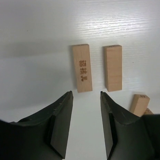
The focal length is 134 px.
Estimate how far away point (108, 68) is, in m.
0.21
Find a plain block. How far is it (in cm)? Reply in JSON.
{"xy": [113, 67], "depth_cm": 21.1}
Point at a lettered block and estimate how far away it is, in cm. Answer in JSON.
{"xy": [82, 68], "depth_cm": 20.3}
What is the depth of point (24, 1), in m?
0.17
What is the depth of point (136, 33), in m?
0.21
